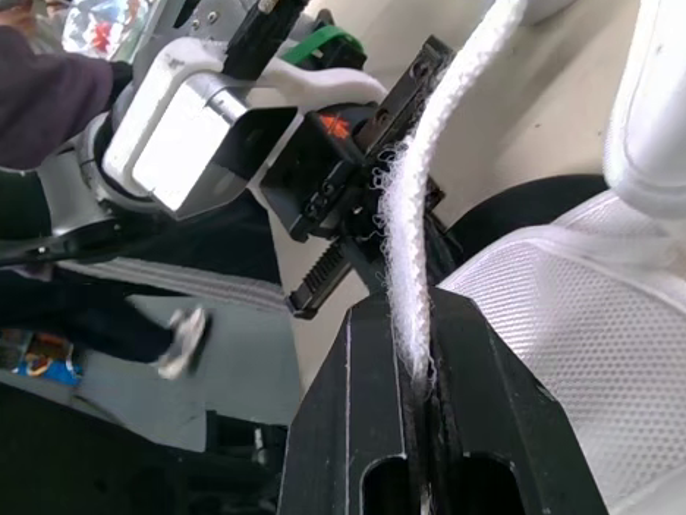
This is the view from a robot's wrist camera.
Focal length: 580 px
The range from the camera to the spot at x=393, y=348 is 2.9 inches.
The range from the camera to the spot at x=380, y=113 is 7.6 inches.
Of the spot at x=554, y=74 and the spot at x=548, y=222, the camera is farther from the spot at x=554, y=74.
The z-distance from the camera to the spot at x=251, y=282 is 35.9 inches.
